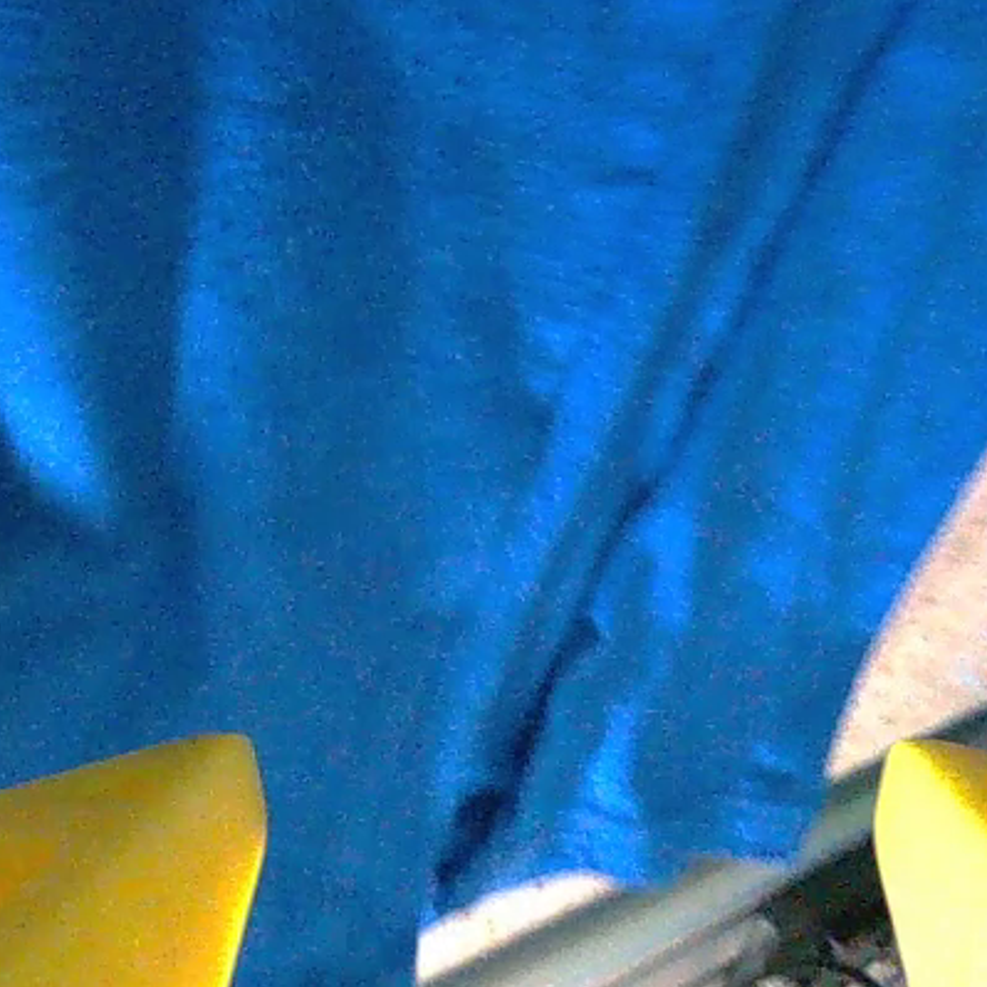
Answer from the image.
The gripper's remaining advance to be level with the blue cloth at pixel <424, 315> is 4 centimeters.
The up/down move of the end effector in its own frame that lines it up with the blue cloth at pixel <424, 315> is 3 centimeters up.
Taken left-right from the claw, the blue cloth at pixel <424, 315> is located 2 centimeters to the left.
